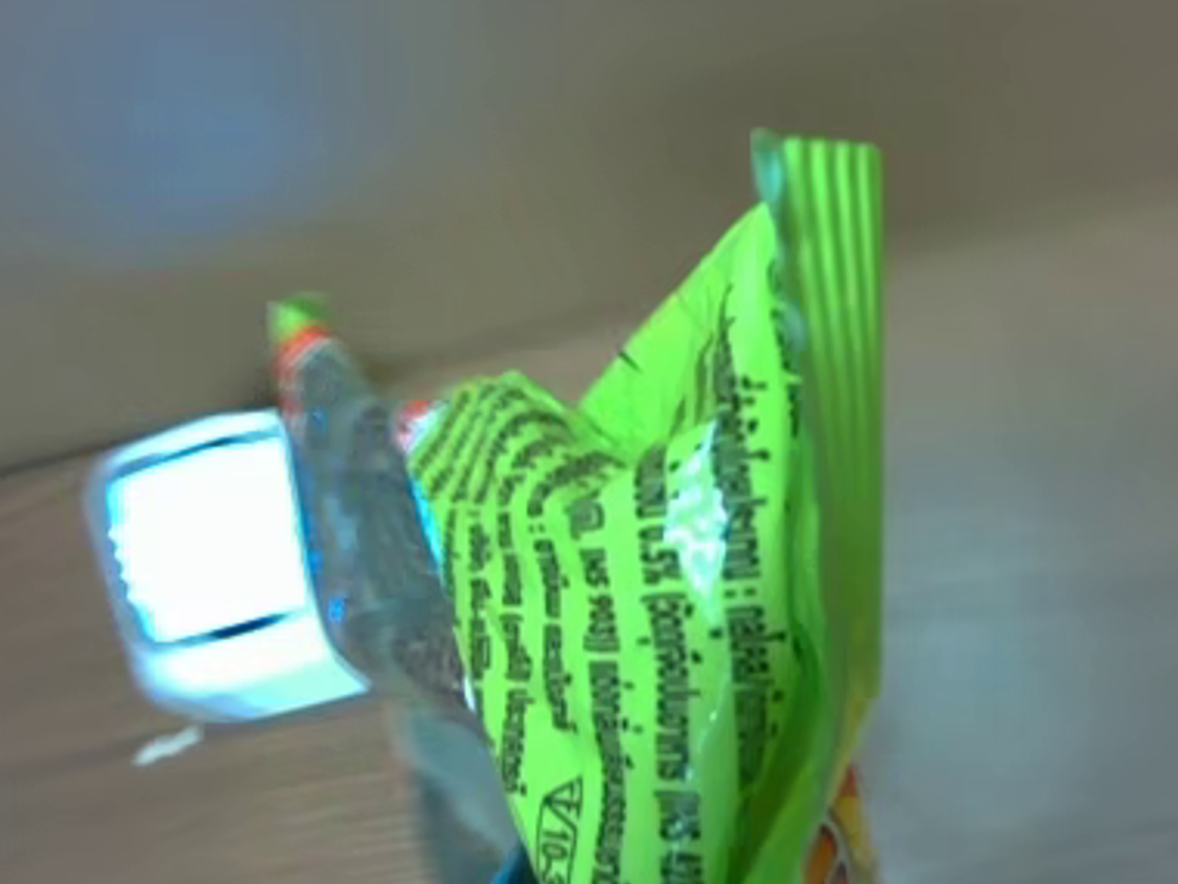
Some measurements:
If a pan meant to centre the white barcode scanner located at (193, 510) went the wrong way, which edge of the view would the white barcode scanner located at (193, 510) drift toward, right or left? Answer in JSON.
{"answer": "left"}

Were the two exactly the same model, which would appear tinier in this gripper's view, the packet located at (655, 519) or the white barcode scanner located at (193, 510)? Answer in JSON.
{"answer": "the white barcode scanner"}

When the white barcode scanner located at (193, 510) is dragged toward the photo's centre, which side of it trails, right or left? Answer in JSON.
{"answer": "left"}

